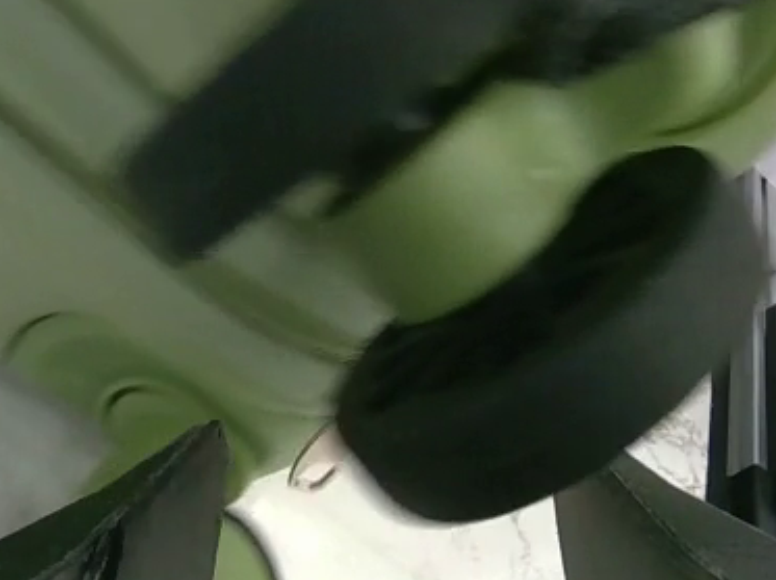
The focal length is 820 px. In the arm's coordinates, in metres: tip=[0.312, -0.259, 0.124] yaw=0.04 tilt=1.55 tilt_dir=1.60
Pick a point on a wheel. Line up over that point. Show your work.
Wheel: pixel (483, 408)
Going straight down, the gripper lands at: (387, 441)
Error right in the picture: about -0.028 m (measured in the arm's xy plane; from this camera angle, the point appears right of the landing spot)
Error up in the picture: about -0.036 m (measured in the arm's xy plane; from this camera angle, the point appears above the landing spot)
Picture right, in the arm's axes = (cos(yaw), sin(yaw)) = (cos(0.04), sin(0.04)) = (0.999, 0.040)
Picture up, in the arm's axes = (-sin(yaw), cos(yaw)) = (-0.040, 0.999)
Move = error right * picture right + error up * picture up = -0.028 * (0.999, 0.040) + (-0.036) * (-0.040, 0.999) = (-0.027, -0.037) m
Target = tip + move = (0.312, -0.259) + (-0.027, -0.037) = (0.285, -0.296) m
Length of the move = sqrt((-0.027)^2 + (-0.037)^2) = 0.046 m
Lined up before moving (within 0.02 m)? 0.046 >= 0.02, so no
